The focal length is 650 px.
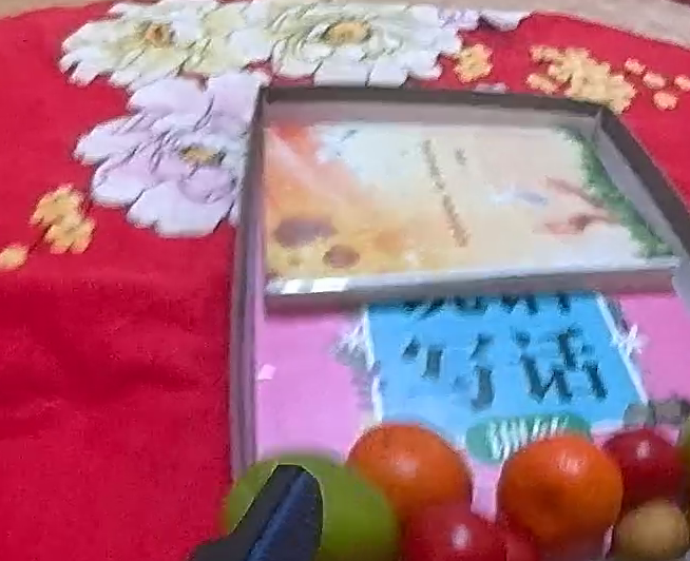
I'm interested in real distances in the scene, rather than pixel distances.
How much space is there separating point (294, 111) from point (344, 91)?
32mm

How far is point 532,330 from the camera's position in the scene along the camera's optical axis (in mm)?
275

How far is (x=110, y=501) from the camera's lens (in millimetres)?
216

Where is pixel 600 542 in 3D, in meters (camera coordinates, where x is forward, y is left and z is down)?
(0.184, -0.078, 0.085)

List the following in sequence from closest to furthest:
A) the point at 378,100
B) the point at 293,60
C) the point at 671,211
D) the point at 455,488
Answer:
the point at 455,488
the point at 671,211
the point at 378,100
the point at 293,60

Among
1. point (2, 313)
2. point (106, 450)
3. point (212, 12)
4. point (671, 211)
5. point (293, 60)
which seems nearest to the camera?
point (106, 450)

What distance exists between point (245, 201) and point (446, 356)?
11.6cm

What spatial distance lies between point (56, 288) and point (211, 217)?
8.7cm

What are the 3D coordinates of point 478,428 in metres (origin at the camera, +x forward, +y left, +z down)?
(0.238, -0.049, 0.056)

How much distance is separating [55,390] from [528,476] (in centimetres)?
19.2

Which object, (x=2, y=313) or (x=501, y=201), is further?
(x=501, y=201)

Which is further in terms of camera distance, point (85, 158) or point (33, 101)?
point (33, 101)

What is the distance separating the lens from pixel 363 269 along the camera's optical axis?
285 mm

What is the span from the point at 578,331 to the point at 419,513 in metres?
0.140

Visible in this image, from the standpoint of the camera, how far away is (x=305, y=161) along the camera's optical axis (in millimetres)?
348

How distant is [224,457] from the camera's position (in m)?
0.230

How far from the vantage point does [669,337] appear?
0.907ft

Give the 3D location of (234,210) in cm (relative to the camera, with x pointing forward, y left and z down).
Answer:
(32.8, 5.7, -3.5)

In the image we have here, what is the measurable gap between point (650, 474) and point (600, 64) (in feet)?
1.224

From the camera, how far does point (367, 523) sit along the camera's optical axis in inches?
6.11

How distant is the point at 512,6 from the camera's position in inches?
23.39

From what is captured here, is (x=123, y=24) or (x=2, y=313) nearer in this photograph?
(x=2, y=313)

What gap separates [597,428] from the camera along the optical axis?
0.237 metres
